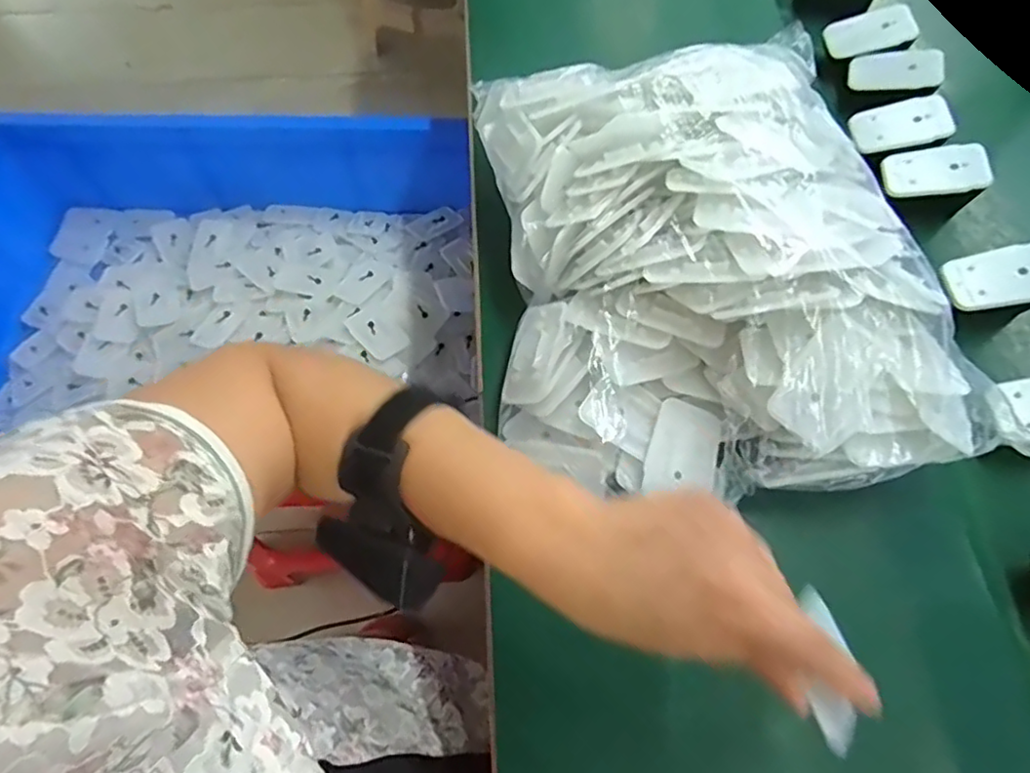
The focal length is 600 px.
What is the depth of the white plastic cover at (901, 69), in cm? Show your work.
Edges: (848, 72), (944, 68)
Physical size ≈ 8.1 cm
Size in the image = √((944 − 848)² + (72 − 68)²) = 96 px
Depth = focal length × physical size / size in the image = 600 × 8.1 / 96 = 50.6 cm
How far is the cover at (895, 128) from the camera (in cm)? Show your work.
Edges: (852, 139), (951, 113)
Physical size ≈ 8.1 cm
Size in the image = √((951 − 852)² + (139 − 113)²) = 102 px
Depth = focal length × physical size / size in the image = 600 × 8.1 / 102 = 47.6 cm
